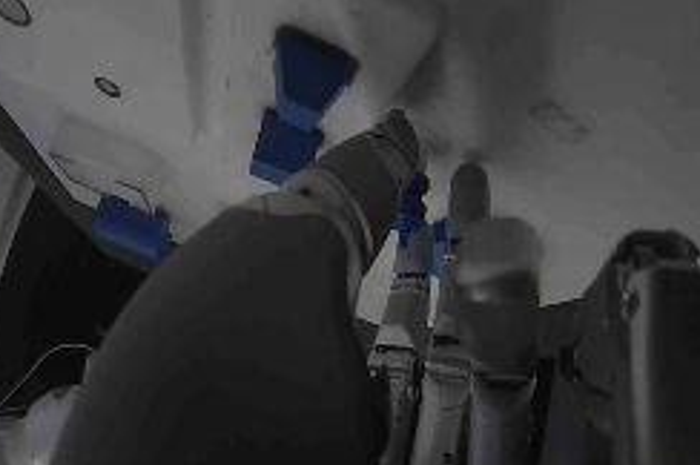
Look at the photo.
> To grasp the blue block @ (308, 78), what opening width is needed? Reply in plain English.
About 0.7 inches across.
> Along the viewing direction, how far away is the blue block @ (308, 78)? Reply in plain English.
About 3.9 inches.
